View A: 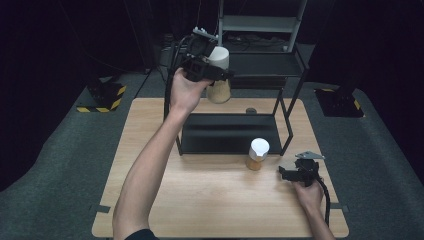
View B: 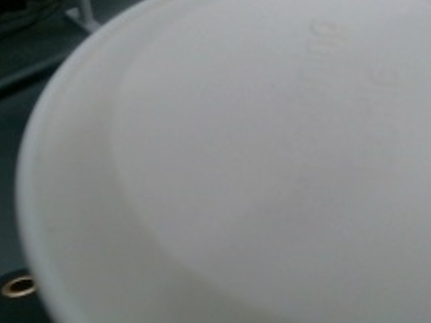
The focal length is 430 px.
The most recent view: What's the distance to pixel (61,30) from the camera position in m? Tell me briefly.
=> I'd say 2.08 metres.
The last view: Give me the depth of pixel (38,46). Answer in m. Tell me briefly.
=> Roughly 1.98 metres from the viewpoint.
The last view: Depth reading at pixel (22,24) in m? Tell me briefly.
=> It's 2.10 metres away.
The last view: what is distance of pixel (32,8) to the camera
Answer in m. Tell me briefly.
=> I'd estimate 2.19 metres.
